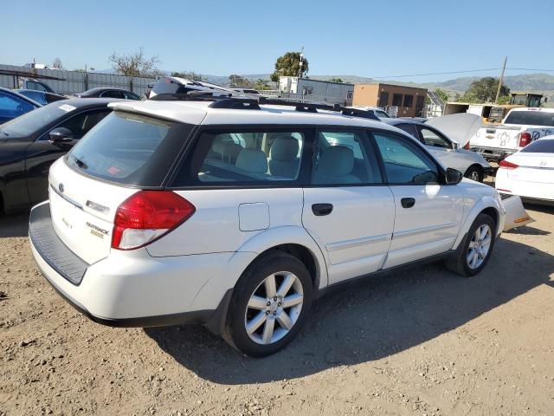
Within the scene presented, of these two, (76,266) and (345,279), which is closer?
(76,266)

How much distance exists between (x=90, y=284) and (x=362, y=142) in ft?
7.70

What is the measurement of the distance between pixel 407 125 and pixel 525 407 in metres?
6.17

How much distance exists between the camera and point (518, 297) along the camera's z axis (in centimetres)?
457

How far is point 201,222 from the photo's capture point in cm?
257

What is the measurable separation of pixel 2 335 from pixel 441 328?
133 inches

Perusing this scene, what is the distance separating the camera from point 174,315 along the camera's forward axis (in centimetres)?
262

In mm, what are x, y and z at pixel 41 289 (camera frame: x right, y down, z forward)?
(-2016, 699, 3797)

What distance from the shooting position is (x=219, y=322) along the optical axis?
2.80 meters

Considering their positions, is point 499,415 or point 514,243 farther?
point 514,243

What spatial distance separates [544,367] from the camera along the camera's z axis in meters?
3.35

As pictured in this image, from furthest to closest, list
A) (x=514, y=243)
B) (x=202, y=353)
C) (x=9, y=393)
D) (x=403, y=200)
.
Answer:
(x=514, y=243) > (x=403, y=200) > (x=202, y=353) > (x=9, y=393)

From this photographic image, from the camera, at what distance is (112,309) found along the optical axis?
2.47 meters

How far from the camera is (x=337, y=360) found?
3199 mm

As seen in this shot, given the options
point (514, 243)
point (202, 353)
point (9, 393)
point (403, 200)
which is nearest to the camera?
point (9, 393)

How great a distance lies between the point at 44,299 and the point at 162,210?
1.89m

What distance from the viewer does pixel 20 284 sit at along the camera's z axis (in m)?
3.86

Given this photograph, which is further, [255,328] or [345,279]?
[345,279]

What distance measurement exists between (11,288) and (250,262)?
234cm

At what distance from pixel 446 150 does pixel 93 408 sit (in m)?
8.32

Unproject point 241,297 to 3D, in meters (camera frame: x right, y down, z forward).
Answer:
(-0.23, 0.57, 2.83)

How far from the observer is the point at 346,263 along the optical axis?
3.50m

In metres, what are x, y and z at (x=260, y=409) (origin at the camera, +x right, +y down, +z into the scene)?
(-0.10, 1.20, 2.65)
